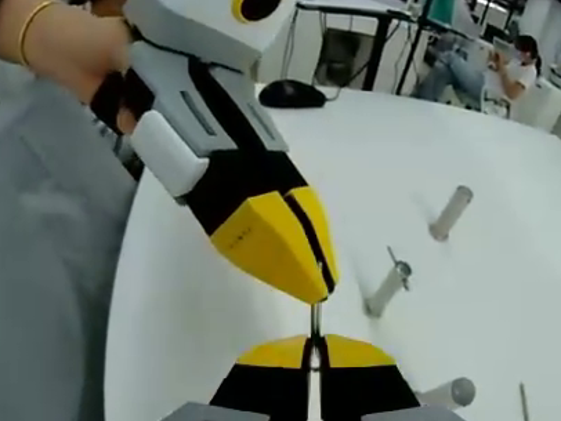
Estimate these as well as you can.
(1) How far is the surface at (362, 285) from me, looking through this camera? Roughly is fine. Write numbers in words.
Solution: twenty-four centimetres
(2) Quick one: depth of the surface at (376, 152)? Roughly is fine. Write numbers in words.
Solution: thirty-eight centimetres
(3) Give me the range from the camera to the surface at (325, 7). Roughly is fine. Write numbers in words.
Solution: forty-five centimetres
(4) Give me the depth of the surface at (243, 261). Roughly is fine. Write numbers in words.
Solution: eleven centimetres
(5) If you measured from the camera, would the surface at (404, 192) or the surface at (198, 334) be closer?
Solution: the surface at (198, 334)
